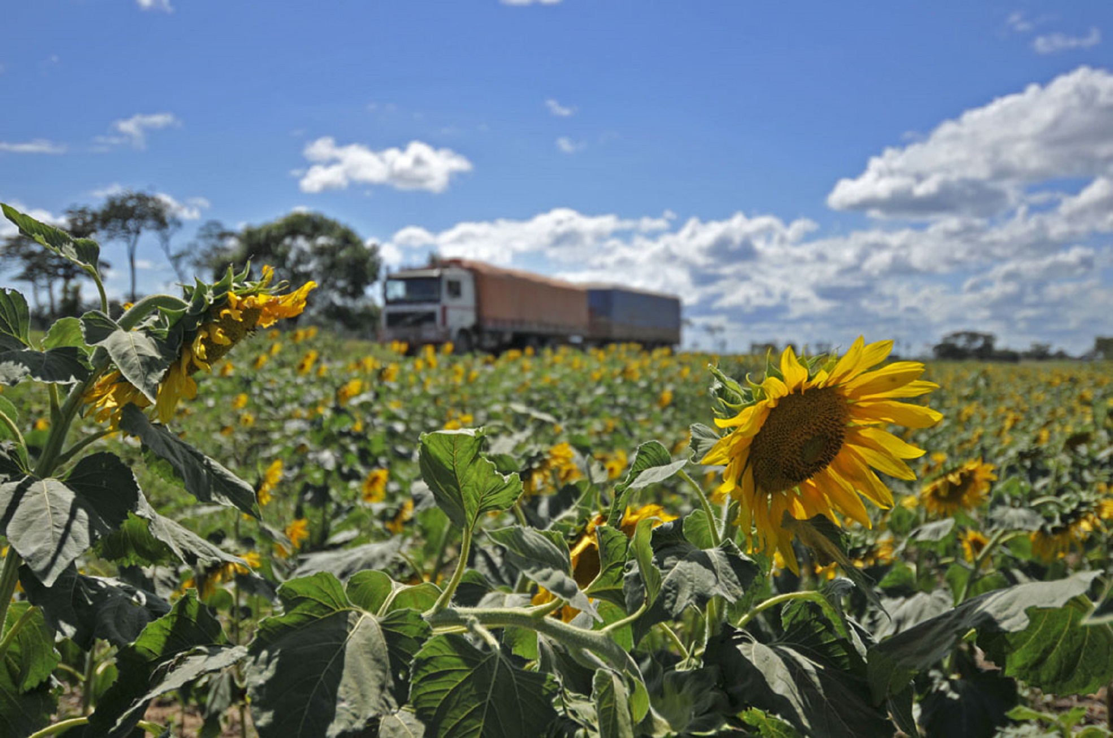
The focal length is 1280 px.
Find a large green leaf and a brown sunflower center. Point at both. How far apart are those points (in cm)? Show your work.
Large green leaf: at (960, 622), depth ≈ 108.6 cm
Brown sunflower center: at (798, 439), depth ≈ 125.5 cm
Gap in the image plane ≈ 18.0 cm
Depth gap = 125.5 - 108.6 = 16.9 cm
Straight-line distance = sqrt(gap in the image plane^2 + depth gap^2) = sqrt(18.0^2 + 16.9^2) = 24.7 cm
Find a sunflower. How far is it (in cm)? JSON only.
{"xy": [818, 442], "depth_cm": 125.9}
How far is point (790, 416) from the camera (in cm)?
125.4
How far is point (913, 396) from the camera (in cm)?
124.6
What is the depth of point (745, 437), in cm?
121.6
